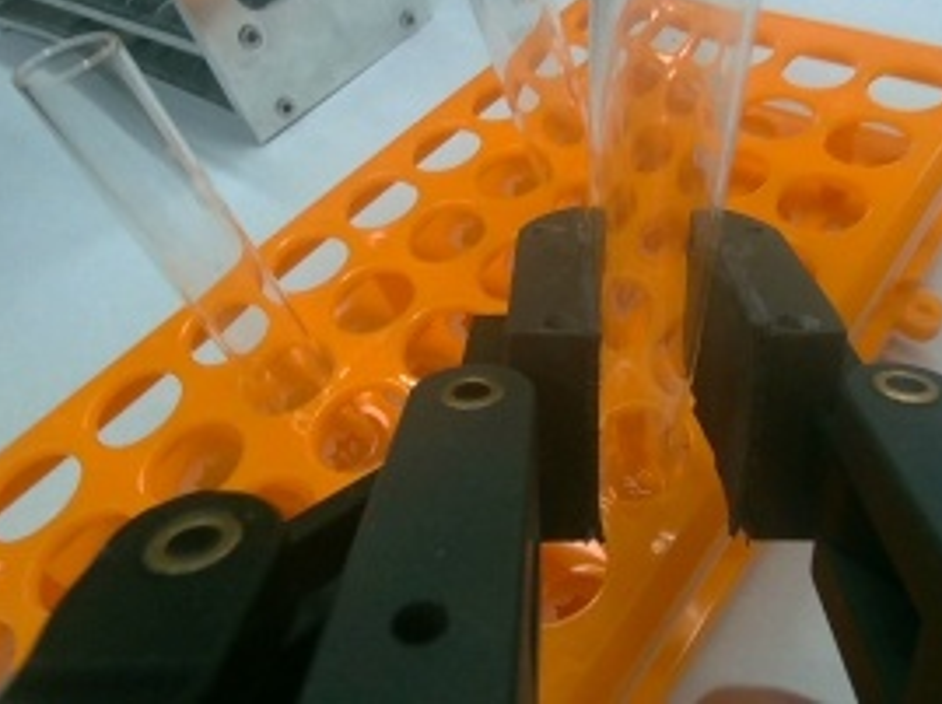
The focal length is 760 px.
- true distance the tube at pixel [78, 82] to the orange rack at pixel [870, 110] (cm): 15
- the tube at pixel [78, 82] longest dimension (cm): 7
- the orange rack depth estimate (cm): 18
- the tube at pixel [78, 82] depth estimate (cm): 10
